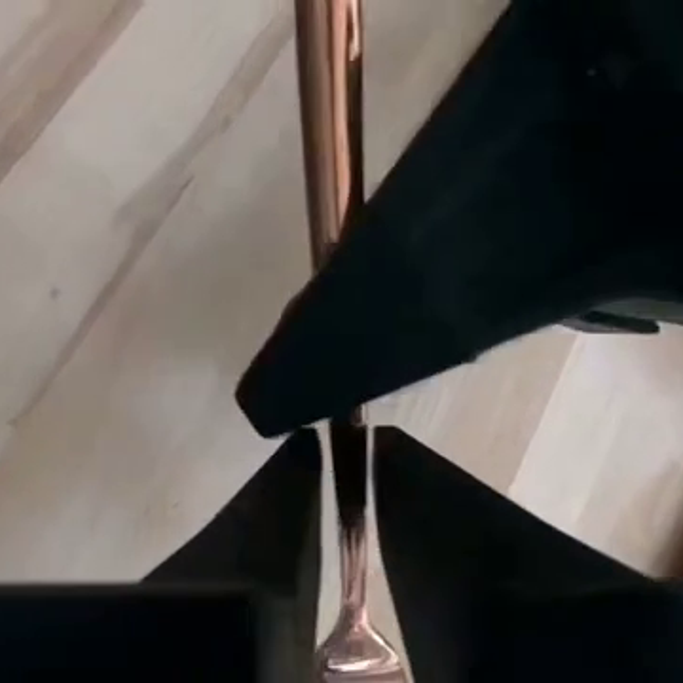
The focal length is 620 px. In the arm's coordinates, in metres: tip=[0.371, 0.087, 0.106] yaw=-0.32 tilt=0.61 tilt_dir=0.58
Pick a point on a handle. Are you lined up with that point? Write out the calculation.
Handle: pixel (331, 114)
Going straight down, the gripper lands at: (183, 431)
Offset right in the image ~ -0.015 m (measured parallel to the ground, though from here the point appears right of the landing spot)
Offset up in the image ~ 0.049 m
Image right, in the arm's axes = (cos(yaw), sin(yaw)) = (cos(-0.32), sin(-0.32)) = (0.949, -0.315)
Image up, in the arm's axes = (-sin(yaw), cos(yaw)) = (0.315, 0.949)
Move = offset right * image right + offset up * image up = -0.015 * (0.949, -0.315) + 0.049 * (0.315, 0.949) = (0.001, 0.051) m
Target = tip + move = (0.371, 0.087) + (0.001, 0.051) = (0.372, 0.138) m
Length of the move = sqrt(0.001**2 + 0.051**2) = 0.051 m
Lined up (within 0.02 m)? 0.051 >= 0.02, so no
